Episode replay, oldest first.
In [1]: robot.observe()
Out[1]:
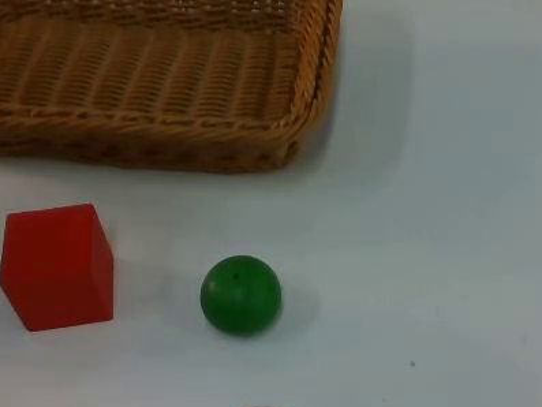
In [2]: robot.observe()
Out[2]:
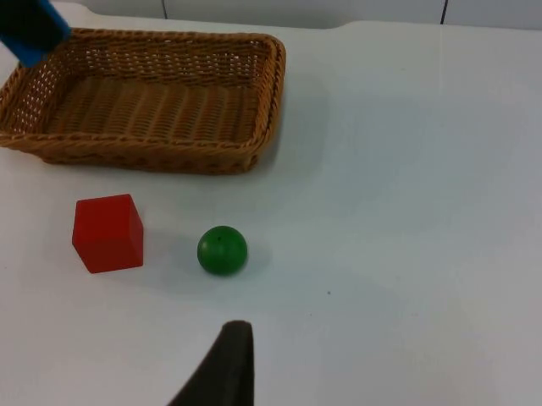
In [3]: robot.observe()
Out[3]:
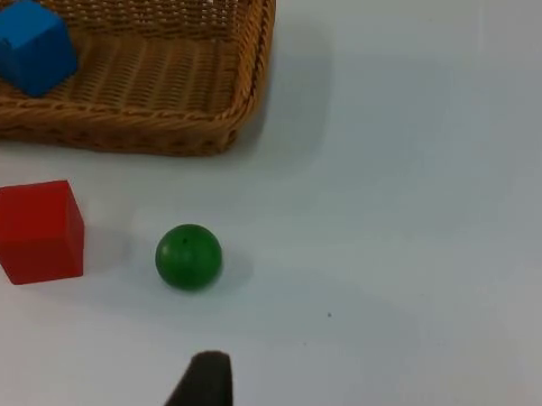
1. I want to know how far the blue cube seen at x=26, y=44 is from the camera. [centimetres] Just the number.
53.0
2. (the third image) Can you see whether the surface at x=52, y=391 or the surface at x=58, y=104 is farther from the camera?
surface at x=58, y=104
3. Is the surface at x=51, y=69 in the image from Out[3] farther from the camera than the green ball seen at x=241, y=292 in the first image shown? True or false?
True.
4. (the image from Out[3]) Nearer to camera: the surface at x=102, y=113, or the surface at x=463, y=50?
surface at x=102, y=113
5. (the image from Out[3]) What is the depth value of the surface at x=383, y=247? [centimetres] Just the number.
47.7
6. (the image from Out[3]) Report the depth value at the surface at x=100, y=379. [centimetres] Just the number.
41.7
